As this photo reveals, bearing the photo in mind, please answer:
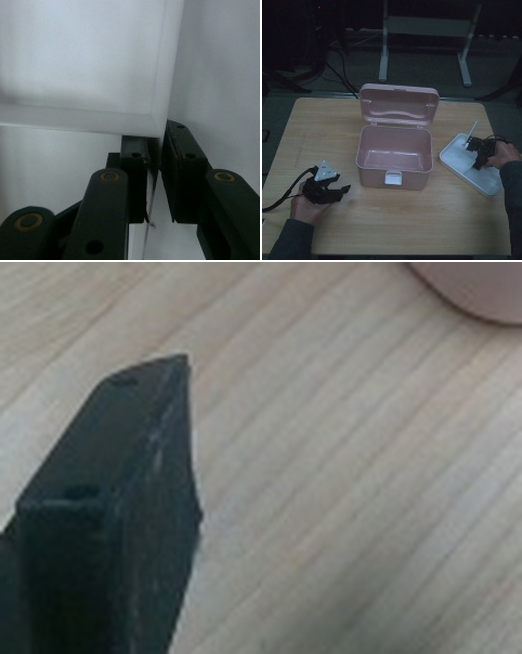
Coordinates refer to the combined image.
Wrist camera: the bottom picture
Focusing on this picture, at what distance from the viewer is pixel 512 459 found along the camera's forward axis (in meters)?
0.147

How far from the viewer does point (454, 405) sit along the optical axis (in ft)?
0.500

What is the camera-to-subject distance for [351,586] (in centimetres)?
13.9

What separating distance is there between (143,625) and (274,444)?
0.231 ft

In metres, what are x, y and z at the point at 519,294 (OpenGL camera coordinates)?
(0.047, 0.030, -0.147)

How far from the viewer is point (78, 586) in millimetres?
76

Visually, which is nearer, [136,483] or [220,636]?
[136,483]

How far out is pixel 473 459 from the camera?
0.484ft

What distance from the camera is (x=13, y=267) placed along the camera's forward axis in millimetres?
169

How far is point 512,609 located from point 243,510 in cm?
4.8

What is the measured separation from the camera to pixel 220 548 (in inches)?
5.60

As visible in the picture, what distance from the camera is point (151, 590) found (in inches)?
3.43

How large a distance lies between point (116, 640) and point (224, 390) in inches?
3.24

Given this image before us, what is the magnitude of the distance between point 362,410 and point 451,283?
30mm

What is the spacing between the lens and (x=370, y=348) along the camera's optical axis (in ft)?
0.518

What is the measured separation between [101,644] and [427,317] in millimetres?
105

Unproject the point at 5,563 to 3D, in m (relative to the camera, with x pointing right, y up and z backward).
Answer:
(-0.022, -0.009, -0.073)

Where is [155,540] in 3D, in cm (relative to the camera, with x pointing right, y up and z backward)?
(-1.1, -0.8, -8.8)

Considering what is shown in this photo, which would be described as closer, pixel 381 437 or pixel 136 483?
pixel 136 483
